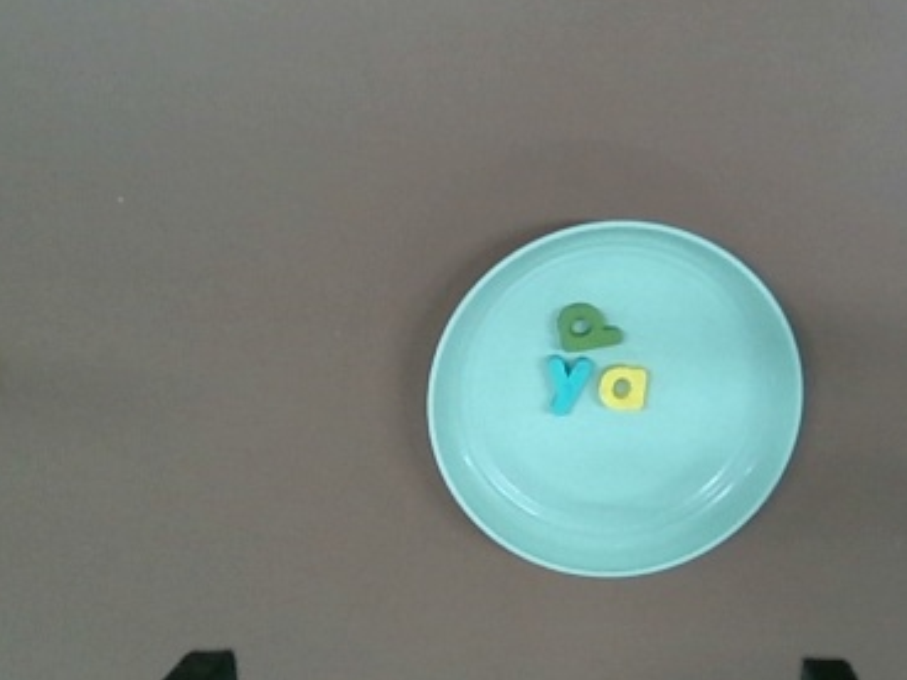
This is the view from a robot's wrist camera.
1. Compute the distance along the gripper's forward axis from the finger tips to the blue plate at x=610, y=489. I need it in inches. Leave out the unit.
14.4
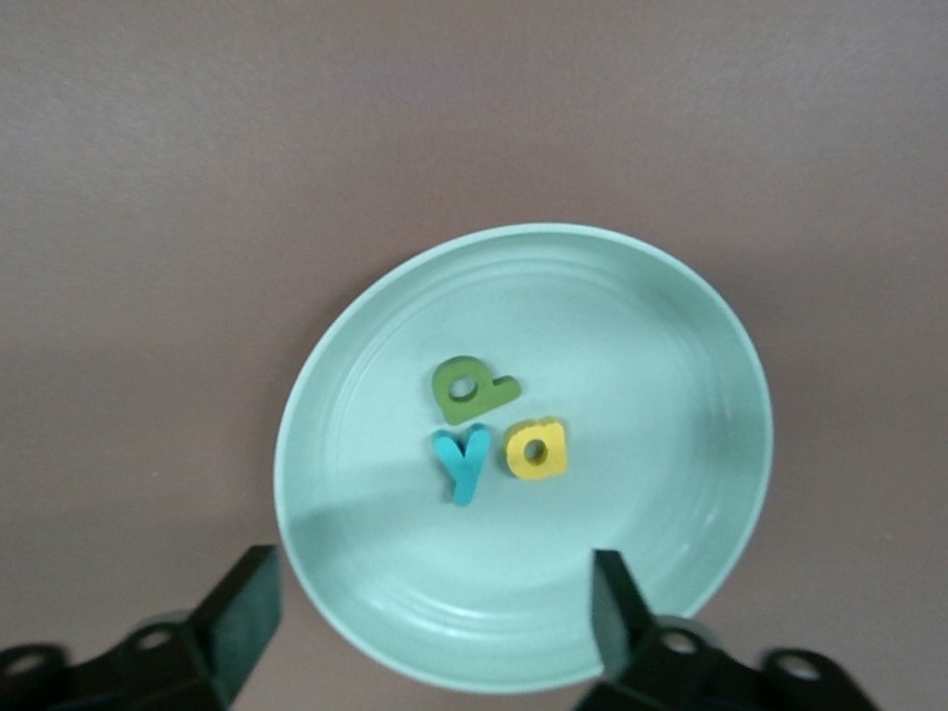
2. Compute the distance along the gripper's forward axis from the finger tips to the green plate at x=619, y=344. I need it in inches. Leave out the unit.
3.2
